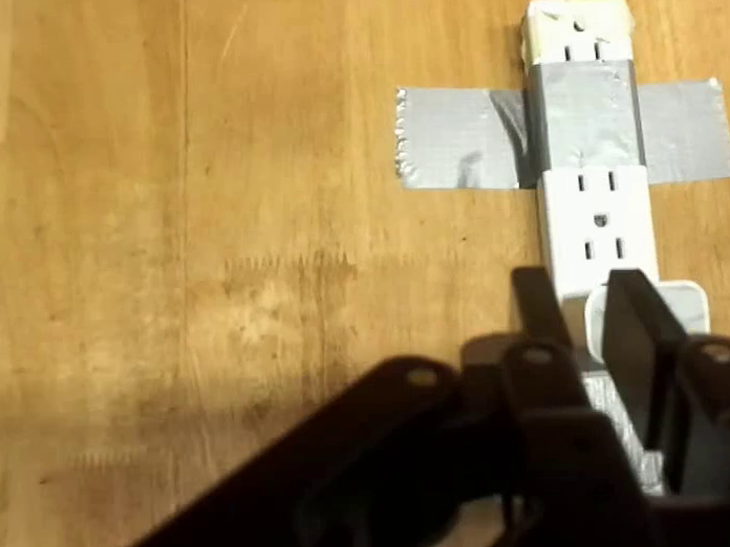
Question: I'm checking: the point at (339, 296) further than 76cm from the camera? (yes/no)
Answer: No.

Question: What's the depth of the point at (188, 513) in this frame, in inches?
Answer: Around 3.6in.

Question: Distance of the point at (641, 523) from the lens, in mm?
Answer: Around 76mm.

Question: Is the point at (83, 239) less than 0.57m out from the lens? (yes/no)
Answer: Yes.

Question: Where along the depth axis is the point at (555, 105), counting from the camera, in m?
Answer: Around 0.320m.

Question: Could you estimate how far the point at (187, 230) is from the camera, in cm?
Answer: Around 35.7cm.

